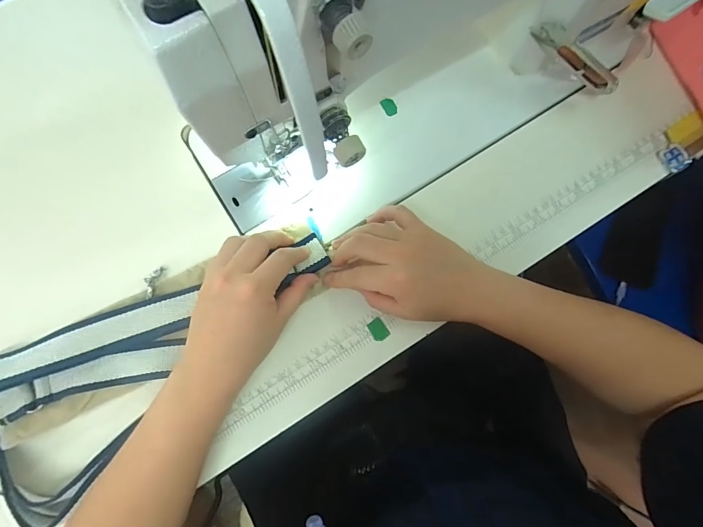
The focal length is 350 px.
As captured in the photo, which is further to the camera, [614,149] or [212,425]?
[614,149]

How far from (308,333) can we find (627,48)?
0.462 meters

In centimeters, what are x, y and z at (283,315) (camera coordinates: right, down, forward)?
(-5.5, 4.2, 28.6)

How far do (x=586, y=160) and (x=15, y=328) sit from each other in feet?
2.108

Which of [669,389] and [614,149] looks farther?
[614,149]

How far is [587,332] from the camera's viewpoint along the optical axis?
0.309 m

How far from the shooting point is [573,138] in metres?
0.370

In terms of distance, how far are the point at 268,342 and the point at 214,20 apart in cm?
21.1

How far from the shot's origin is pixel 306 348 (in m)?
0.321

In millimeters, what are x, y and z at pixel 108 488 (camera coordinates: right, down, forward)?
(-168, 156, 244)

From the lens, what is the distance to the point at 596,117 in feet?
1.226

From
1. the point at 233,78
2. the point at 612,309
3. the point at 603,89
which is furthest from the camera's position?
the point at 603,89

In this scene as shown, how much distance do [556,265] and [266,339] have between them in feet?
1.670

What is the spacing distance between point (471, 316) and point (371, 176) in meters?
0.166

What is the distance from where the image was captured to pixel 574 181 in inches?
14.08

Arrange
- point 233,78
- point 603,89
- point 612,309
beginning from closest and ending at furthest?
point 233,78 → point 612,309 → point 603,89

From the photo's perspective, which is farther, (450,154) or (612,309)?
(450,154)

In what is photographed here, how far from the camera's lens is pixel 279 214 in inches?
13.60

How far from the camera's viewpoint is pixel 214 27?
135mm

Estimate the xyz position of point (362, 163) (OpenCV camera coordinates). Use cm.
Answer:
(1.1, -10.1, 35.6)

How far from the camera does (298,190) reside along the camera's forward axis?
34.8 cm

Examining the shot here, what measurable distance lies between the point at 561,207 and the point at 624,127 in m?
0.121

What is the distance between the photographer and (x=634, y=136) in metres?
0.376
